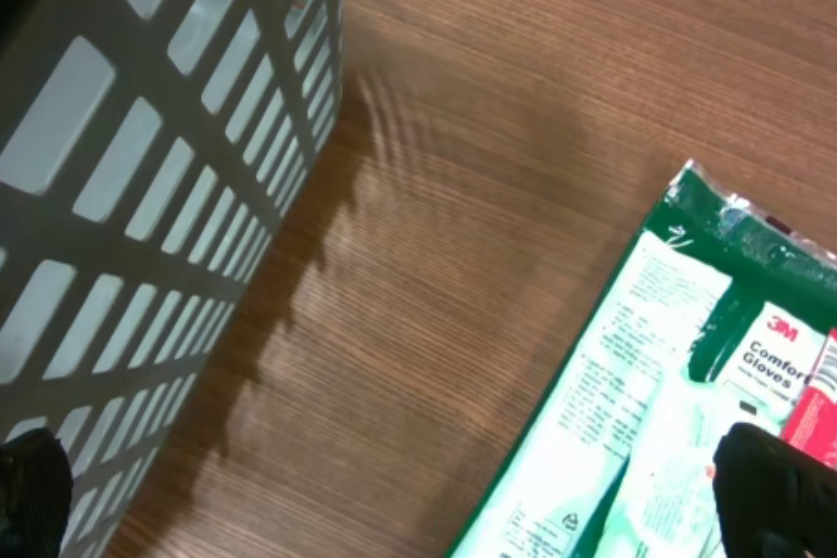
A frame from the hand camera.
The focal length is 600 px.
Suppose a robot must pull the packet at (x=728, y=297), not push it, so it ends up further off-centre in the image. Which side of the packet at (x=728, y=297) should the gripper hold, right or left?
Right
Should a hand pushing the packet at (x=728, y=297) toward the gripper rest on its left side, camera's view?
No
